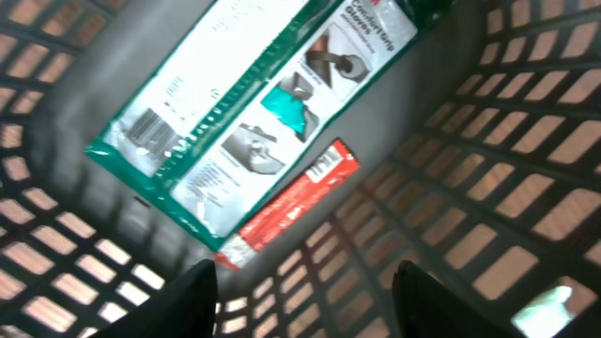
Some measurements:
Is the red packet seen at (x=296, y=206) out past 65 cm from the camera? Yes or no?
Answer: no
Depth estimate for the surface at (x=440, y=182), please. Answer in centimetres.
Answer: approx. 20.1 cm
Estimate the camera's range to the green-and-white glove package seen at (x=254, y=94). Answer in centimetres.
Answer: approx. 24.5 cm
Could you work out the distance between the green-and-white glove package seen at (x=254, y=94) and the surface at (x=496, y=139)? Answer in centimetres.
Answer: approx. 17.5 cm
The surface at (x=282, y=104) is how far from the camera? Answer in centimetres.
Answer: approx. 24.8 cm
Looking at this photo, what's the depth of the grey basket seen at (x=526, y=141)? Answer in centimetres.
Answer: approx. 17.4 cm
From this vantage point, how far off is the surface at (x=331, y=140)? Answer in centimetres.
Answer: approx. 27.0 cm
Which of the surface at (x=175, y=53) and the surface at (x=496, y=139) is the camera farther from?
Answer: the surface at (x=175, y=53)
